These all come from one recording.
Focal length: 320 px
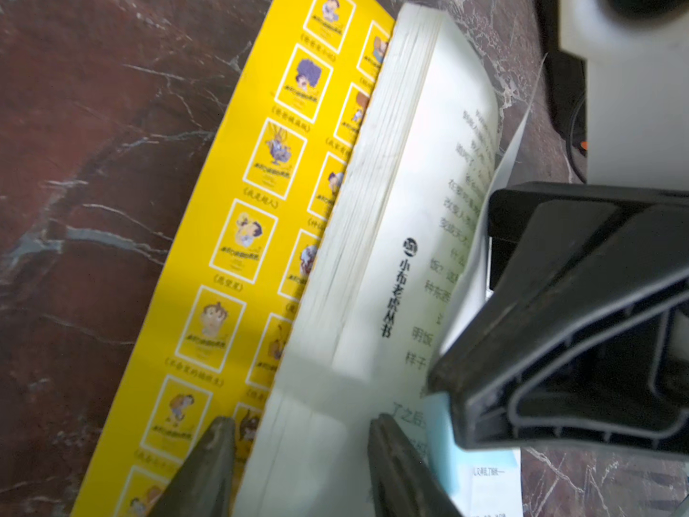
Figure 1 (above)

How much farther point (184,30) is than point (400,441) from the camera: 0.052 m.
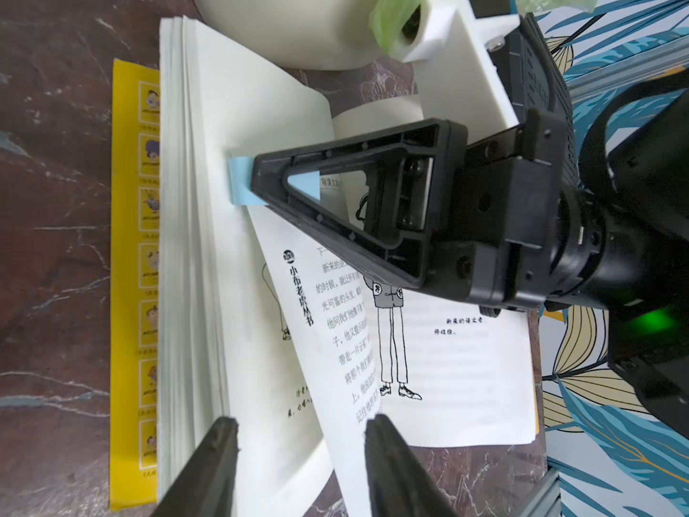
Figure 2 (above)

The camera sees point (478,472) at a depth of 0.451 m.
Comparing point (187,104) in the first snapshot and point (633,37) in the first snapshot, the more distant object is point (187,104) in the first snapshot.
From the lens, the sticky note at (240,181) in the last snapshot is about 0.128 m away.
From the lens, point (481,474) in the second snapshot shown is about 0.456 m away.
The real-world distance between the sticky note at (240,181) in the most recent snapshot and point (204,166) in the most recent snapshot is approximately 0.015 m.
